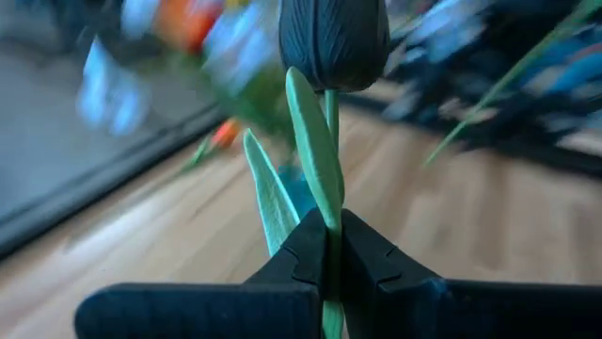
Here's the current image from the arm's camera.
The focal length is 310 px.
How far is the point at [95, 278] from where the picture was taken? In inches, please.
14.4 inches

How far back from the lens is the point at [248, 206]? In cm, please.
46.7 centimeters

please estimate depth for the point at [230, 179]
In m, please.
0.515 meters

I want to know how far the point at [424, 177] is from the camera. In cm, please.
53.7 centimeters

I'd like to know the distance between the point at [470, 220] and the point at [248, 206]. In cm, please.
33.8 centimeters

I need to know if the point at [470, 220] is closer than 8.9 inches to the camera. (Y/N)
N

